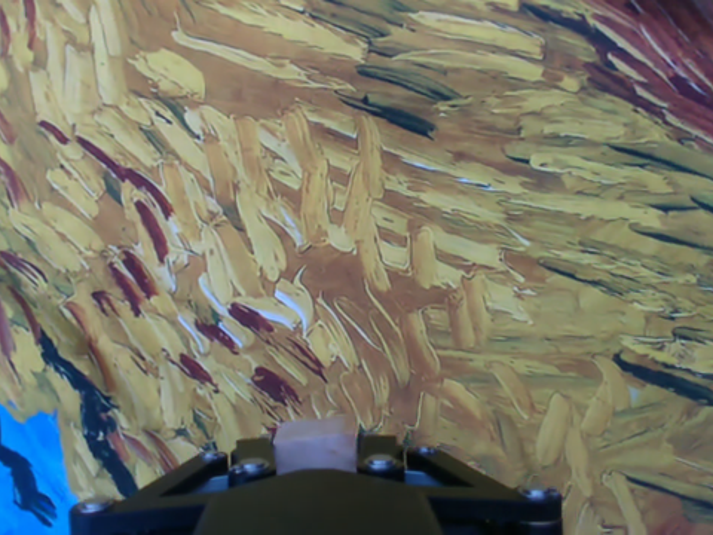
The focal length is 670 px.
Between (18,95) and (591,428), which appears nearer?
(18,95)

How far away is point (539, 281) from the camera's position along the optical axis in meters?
0.36

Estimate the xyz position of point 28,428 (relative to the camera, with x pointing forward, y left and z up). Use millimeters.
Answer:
(344, 170, -84)

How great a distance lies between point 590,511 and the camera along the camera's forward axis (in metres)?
0.36

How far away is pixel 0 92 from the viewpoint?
0.33m

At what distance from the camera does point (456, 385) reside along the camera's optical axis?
1.169 feet

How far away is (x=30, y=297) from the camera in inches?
13.34

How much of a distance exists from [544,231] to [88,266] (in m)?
0.24

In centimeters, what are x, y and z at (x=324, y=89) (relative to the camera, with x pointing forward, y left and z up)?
(34.2, 1.6, 9.1)

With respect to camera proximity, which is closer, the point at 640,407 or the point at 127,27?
the point at 127,27

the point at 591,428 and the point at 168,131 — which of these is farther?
the point at 591,428

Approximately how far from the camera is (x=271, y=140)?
342 millimetres

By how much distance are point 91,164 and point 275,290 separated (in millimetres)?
114

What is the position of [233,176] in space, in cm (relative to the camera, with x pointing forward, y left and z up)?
(34.2, 6.3, 4.7)

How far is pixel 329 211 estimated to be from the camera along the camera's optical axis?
34.7 cm

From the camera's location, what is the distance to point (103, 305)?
341mm

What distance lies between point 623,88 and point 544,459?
19.7 cm

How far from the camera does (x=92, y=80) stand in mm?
336

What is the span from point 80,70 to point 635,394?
0.33 meters

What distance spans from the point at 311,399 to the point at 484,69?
19.3cm
